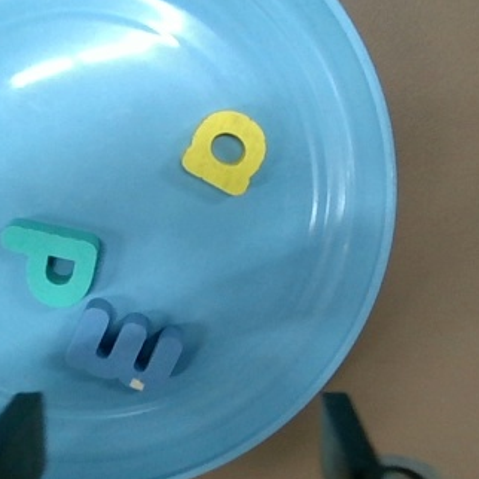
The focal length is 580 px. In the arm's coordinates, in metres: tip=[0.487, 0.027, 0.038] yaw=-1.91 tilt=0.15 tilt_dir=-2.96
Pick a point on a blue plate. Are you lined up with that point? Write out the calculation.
Blue plate: at (8, 39)
Going straight down, the gripper lands at: (180, 356)
Gap right in the image ~ -0.049 m
Gap up in the image ~ 0.106 m
Image right, in the arm's axes = (cos(yaw), sin(yaw)) = (cos(-1.91), sin(-1.91)) = (-0.333, -0.943)
Image up, in the arm's axes = (-sin(yaw), cos(yaw)) = (0.943, -0.333)
Move = gap right * image right + gap up * image up = -0.049 * (-0.333, -0.943) + 0.106 * (0.943, -0.333) = (0.116, 0.011) m
New position = tip + move = (0.487, 0.027) + (0.116, 0.011) = (0.603, 0.038) m
Distance to move = sqrt(0.116**2 + 0.011**2) = 0.117 m
Lined up (within 0.02 m)? 0.117 >= 0.02, so no
